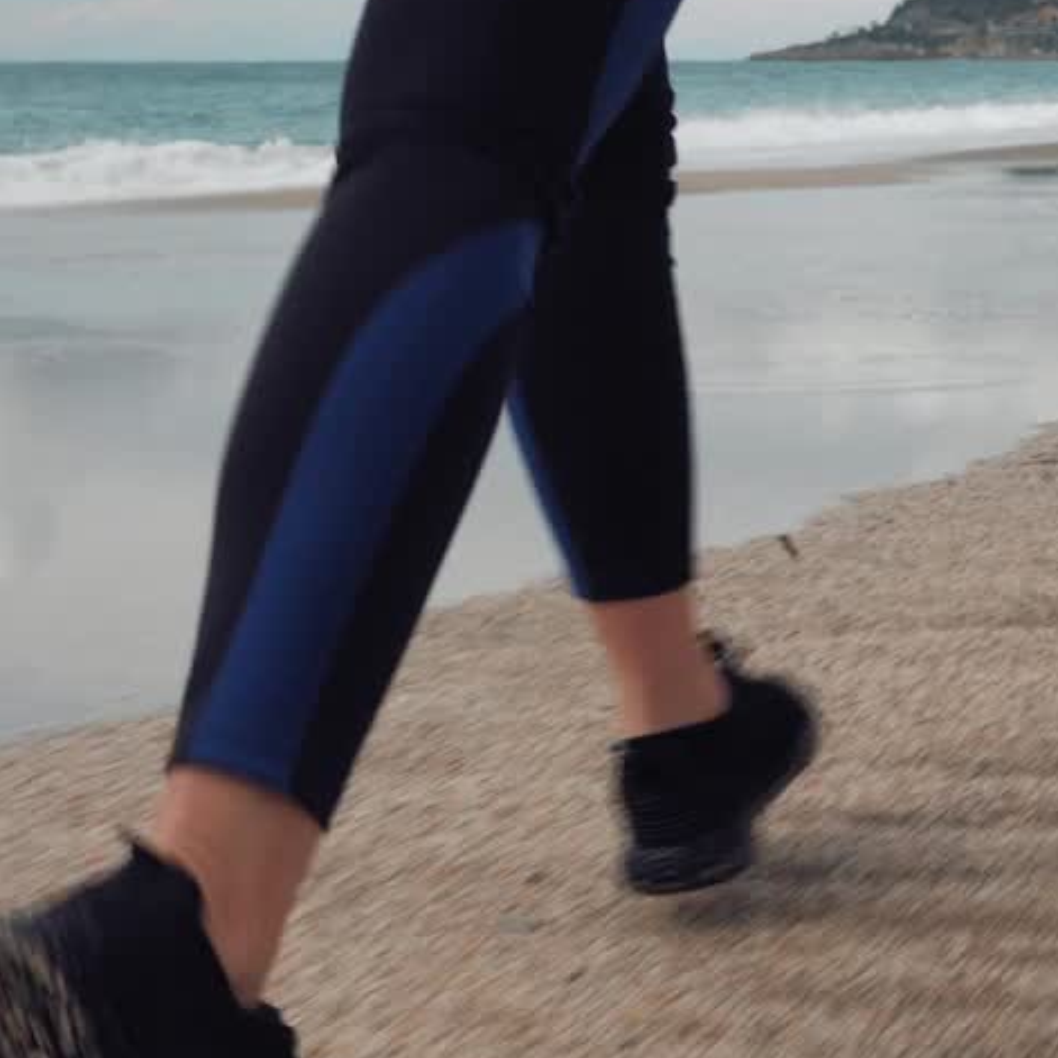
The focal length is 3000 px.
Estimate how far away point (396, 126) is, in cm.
164.1
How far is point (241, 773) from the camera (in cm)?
151.9
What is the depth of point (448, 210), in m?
1.629
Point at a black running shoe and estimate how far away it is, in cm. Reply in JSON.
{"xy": [126, 1056], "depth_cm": 146.2}
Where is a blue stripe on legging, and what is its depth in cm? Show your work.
Location: (351, 497)
Edge pixels: (223, 767), (495, 227)
Size in the image = sqrt((495 - 223)^2 + (767 - 227)^2) = 605 px
True size ≈ 31.8 cm
Distance = focal length * true size / size in the image = 3000 * 31.8 / 605 = 157.7 cm
